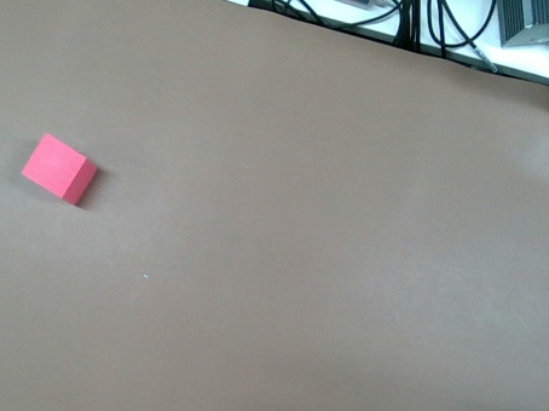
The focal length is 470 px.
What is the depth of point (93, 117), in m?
0.636
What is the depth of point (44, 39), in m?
0.634
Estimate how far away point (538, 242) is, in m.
0.657
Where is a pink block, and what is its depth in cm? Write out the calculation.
Pixel: (57, 167)
Endpoints: (33, 152), (88, 185)
Apparent size = √((88 - 33)² + (185 - 152)²) = 64 px
Actual size ≈ 7.8 cm
Depth = focal length × actual size / apparent size = 470 × 7.8 / 64 = 57.3 cm
